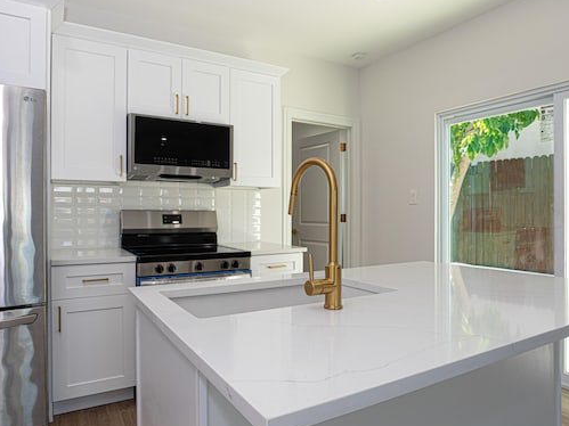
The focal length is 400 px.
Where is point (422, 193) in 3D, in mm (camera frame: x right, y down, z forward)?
(1205, -176, 3671)

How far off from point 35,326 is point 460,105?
3.31 m

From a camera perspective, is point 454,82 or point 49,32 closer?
point 49,32

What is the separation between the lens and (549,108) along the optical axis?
2.92 meters

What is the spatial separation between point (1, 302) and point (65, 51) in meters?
1.53

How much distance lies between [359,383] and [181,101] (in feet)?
8.40

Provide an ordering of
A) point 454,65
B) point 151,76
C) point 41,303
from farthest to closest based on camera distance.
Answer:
point 454,65 > point 151,76 > point 41,303

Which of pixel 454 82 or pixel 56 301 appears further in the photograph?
pixel 454 82

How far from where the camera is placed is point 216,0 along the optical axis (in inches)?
112

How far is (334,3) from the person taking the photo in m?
2.92

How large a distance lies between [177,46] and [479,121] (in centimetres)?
240

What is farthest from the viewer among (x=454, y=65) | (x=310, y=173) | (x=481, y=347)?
(x=310, y=173)

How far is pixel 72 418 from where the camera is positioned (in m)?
2.22

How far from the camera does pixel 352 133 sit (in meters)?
4.24

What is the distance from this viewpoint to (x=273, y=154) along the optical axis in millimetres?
3304

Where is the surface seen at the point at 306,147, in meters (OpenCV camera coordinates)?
(0.24, -0.76, 4.71)

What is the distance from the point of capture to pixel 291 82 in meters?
3.79

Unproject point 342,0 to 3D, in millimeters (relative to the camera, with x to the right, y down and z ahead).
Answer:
(402, -1493, 2872)

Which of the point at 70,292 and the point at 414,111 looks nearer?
the point at 70,292

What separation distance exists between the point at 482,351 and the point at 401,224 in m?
3.16

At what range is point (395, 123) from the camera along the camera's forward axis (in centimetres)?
393

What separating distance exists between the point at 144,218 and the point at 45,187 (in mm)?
967

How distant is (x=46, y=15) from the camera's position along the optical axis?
6.73 feet
